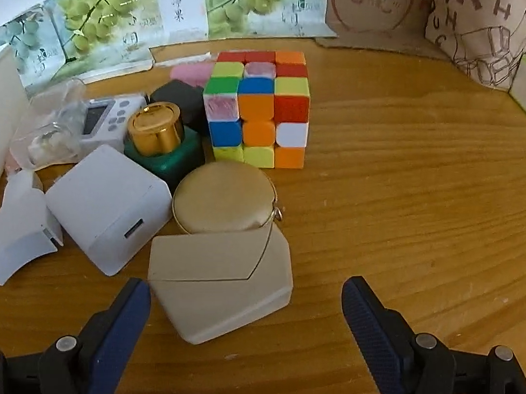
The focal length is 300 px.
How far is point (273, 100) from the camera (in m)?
0.141
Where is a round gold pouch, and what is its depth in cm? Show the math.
Location: (224, 197)
Opposite edges: (173, 198), (276, 193)
Size in pixels = √((276 − 173)² + (198 − 193)²) = 103 px
True size ≈ 5.3 cm
Depth = focal length × true size ÷ size in pixels = 300 × 5.3 ÷ 103 = 15.4 cm
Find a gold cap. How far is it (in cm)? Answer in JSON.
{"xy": [159, 141], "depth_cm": 15.0}
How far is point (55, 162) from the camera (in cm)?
18.4
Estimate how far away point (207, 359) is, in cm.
11.6
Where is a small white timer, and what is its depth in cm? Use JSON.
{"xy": [108, 117], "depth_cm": 18.7}
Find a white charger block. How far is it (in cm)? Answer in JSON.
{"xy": [108, 206], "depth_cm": 13.3}
